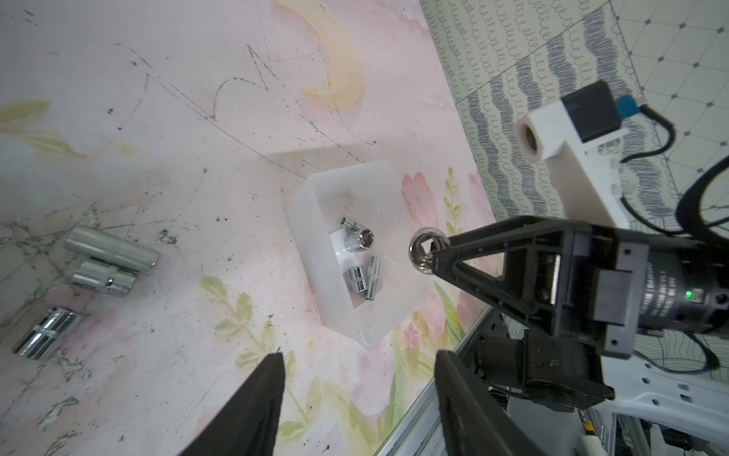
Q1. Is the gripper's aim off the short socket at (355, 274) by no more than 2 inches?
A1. No

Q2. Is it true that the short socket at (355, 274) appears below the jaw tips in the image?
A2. No

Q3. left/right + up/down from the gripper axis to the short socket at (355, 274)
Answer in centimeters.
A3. 0.4 left; 9.0 down

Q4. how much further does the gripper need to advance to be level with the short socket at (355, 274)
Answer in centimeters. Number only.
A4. 16.8

